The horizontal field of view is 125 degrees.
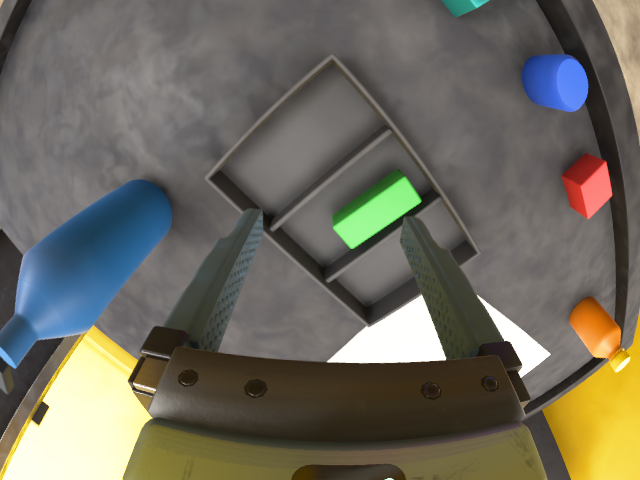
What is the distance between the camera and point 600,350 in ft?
0.87

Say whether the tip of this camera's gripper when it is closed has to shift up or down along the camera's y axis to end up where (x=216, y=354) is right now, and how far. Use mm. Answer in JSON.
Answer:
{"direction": "down", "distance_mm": 35}

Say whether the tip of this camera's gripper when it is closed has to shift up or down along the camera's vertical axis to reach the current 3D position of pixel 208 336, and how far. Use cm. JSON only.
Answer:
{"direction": "down", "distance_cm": 3.8}

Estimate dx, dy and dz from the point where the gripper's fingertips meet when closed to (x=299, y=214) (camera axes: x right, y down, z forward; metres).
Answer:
(-0.026, -0.015, 0.098)

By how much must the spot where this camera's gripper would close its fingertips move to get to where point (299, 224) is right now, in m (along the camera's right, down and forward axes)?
(-0.027, -0.006, 0.103)

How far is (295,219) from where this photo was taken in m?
0.27

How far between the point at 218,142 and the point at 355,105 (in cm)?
12.3

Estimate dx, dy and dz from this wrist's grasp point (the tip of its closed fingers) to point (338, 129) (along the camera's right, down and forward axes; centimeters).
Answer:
(0.8, -8.2, 6.0)

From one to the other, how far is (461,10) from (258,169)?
22.1cm

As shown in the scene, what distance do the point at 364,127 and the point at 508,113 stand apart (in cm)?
14.3

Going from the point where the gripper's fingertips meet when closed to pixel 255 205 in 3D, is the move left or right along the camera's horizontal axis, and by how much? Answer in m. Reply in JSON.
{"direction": "left", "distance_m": 0.066}

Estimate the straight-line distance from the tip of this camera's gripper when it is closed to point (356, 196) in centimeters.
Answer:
9.7

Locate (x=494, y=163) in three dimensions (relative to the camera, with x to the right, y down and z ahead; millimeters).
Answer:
(169, -74, 242)

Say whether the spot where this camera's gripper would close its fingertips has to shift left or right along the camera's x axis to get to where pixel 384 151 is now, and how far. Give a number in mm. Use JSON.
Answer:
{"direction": "right", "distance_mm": 47}

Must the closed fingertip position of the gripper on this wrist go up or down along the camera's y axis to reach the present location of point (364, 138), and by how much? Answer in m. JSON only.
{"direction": "up", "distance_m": 0.076}

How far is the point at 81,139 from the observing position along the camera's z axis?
0.752 feet

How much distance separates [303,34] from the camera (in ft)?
0.64

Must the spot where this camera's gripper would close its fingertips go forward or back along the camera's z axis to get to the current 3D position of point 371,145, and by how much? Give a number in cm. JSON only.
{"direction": "forward", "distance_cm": 4.6}

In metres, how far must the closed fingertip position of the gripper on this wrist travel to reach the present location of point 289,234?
0.11

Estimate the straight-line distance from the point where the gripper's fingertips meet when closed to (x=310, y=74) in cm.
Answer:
11.0
